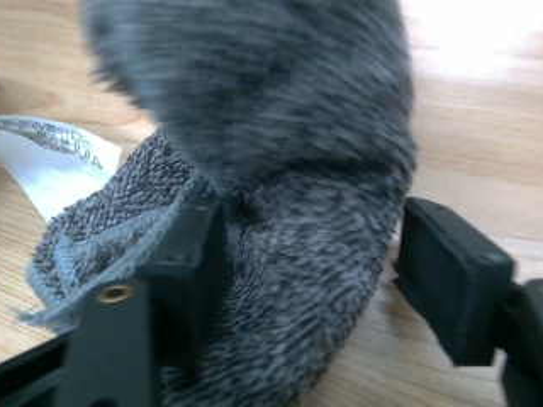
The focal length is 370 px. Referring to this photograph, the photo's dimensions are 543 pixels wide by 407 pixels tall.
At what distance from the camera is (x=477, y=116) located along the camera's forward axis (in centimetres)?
13.0

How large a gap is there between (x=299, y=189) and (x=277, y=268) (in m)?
0.019

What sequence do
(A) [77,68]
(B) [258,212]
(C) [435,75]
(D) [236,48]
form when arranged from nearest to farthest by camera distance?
(D) [236,48]
(B) [258,212]
(C) [435,75]
(A) [77,68]

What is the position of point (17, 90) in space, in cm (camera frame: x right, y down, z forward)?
(-12.3, -5.5, 18.2)

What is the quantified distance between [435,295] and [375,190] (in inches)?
1.03

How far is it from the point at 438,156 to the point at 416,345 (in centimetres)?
6.3

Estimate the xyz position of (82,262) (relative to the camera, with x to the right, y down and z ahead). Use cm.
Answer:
(-5.6, 1.7, 11.0)

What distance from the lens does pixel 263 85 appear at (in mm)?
73

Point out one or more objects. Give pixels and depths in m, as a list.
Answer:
- cloth (289,109): 0.075 m

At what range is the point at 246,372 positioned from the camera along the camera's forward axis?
0.075m

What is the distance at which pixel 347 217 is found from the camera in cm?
8.2

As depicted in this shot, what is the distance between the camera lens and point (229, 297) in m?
0.087

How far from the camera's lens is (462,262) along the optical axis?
6.8 cm

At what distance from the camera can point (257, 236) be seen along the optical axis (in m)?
0.090

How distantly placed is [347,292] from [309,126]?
0.118 ft

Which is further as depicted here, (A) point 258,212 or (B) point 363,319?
(B) point 363,319

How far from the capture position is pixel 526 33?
0.456 ft

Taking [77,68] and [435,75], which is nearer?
[435,75]
